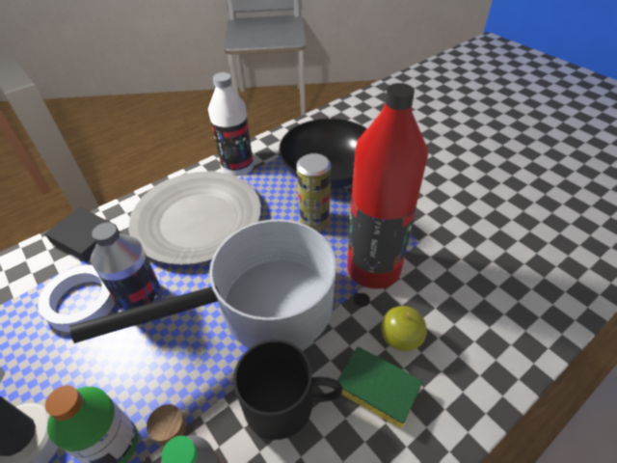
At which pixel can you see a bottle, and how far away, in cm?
[230,127], 77.1 cm

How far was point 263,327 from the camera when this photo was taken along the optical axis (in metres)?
0.537

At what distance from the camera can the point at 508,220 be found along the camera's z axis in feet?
2.487

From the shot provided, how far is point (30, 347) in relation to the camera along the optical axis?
0.607 m

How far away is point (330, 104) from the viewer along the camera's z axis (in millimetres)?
1027

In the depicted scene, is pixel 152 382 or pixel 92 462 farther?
pixel 152 382

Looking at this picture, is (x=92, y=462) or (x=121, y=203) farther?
(x=121, y=203)

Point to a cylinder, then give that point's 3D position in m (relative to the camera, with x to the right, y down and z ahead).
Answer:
[166, 423], at (-0.170, 0.230, 0.513)

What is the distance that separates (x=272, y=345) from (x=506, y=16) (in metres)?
1.190

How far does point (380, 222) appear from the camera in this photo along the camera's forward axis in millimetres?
555

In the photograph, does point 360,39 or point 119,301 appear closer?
point 119,301

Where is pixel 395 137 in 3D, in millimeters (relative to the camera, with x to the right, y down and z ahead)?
(98, -105, 479)

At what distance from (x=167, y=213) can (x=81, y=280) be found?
18.1cm

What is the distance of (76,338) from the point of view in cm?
48.3

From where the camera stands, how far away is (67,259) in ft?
2.351

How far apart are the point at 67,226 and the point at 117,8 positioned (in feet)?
7.413

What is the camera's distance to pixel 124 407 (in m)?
0.548

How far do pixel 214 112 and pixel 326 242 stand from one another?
333 mm

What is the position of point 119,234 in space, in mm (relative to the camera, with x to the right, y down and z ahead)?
(-248, 4, 561)
